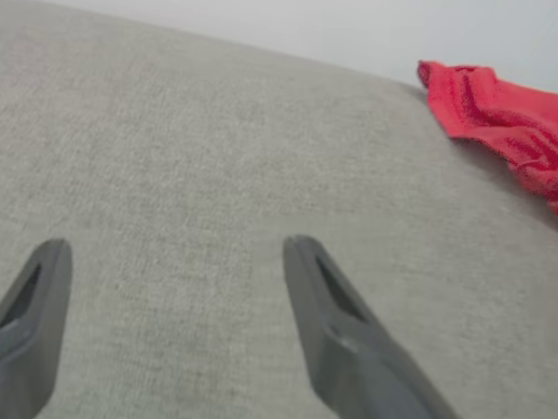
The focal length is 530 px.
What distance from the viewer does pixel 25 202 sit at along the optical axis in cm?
20.7

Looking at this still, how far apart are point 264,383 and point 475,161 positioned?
20.0 centimetres

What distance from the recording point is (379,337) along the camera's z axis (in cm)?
8.4

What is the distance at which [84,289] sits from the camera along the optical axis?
18.5 cm

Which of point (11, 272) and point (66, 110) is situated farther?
point (66, 110)

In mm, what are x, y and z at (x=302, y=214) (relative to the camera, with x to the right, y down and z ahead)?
(10, 2, 246)

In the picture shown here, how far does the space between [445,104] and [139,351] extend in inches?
10.82

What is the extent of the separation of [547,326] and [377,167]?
104 millimetres

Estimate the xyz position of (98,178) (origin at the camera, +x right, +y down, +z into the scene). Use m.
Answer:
(-0.080, -0.013, 0.229)

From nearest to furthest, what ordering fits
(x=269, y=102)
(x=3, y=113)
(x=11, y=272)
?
(x=11, y=272) → (x=3, y=113) → (x=269, y=102)

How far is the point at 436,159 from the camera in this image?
1.030 ft

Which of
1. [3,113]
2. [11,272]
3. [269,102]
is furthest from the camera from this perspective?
[269,102]

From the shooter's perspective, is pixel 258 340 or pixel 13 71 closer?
pixel 258 340

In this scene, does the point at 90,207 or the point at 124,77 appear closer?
the point at 90,207

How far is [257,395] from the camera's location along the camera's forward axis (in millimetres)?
177

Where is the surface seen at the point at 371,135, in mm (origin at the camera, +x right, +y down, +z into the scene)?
(52, -43, 318)

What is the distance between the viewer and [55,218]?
20.6 centimetres

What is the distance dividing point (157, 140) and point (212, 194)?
0.05 m

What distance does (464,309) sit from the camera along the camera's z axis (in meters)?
0.23

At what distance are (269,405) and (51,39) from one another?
0.27 meters

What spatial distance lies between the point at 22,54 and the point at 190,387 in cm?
23.5

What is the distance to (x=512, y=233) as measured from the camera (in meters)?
0.28

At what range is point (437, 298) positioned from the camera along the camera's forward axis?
0.23m
